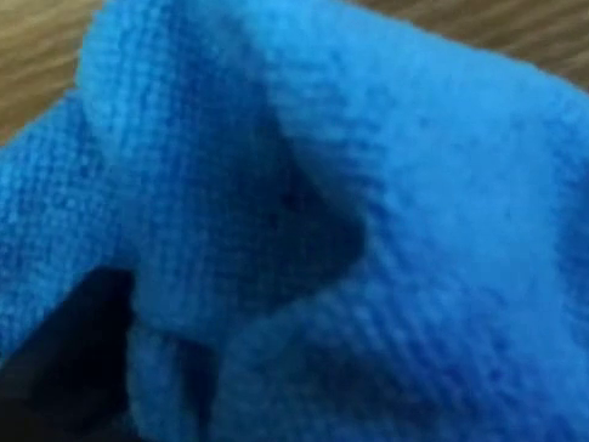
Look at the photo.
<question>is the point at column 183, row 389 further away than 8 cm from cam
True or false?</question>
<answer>True</answer>
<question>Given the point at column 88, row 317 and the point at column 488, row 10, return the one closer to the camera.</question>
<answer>It looks like the point at column 88, row 317 is nearer.</answer>
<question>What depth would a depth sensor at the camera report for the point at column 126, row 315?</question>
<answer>Somewhere near 12.6 cm.</answer>
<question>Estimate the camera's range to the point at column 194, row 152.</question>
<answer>Its depth is about 11.5 cm.</answer>
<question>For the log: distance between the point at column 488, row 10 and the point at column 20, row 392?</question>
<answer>It comes to 9.4 cm.</answer>
